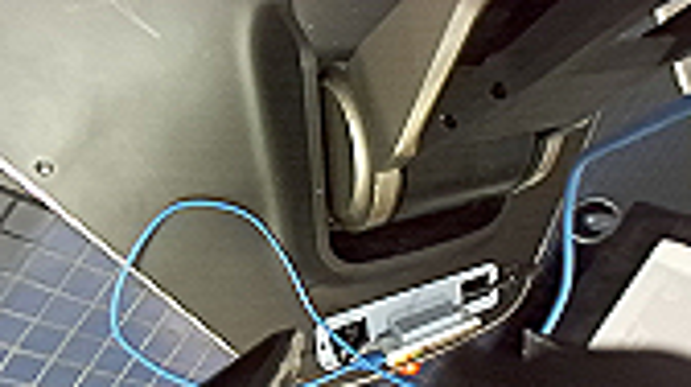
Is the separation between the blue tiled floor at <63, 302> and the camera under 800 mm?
yes
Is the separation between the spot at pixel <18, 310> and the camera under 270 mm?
no
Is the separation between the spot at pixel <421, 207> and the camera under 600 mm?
yes
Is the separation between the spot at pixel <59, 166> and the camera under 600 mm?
yes
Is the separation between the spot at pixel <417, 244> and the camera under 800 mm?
yes
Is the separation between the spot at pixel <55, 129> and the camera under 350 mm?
yes
